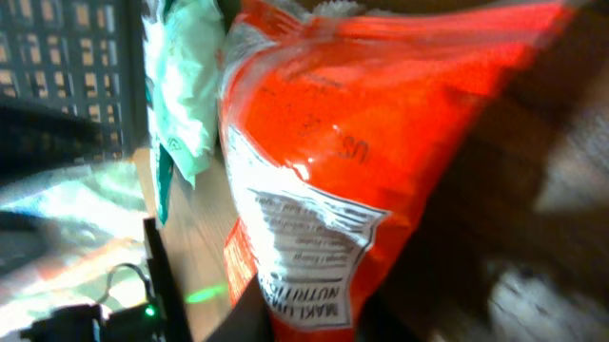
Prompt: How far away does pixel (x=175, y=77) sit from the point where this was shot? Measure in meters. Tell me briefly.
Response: That's 0.173 m.

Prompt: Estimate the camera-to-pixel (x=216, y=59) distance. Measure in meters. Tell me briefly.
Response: It's about 0.172 m away.

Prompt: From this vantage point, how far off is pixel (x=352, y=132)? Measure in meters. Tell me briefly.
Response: Close to 0.064 m.

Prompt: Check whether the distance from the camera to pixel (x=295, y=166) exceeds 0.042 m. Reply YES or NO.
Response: YES

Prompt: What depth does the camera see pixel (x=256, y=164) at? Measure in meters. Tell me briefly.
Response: Its depth is about 0.079 m.

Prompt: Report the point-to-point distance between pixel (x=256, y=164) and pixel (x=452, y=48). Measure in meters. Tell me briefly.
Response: Around 0.051 m.

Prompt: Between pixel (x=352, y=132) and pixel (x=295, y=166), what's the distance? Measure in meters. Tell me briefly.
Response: About 0.015 m, straight-line.

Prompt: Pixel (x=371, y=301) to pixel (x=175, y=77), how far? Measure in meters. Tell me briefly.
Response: roughly 0.159 m

